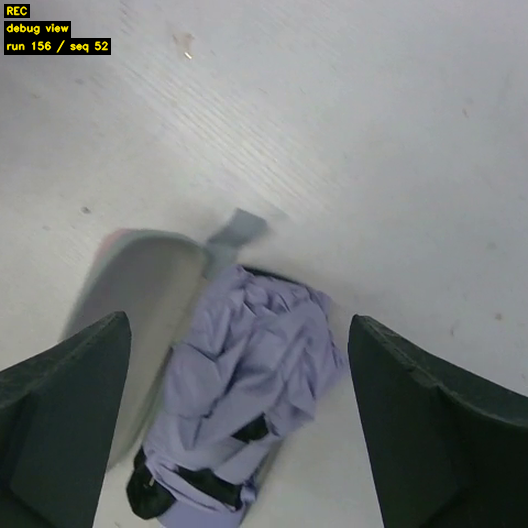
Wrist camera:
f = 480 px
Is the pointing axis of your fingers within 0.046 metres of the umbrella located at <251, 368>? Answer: No
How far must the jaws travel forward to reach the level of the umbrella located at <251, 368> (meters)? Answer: 0.041 metres
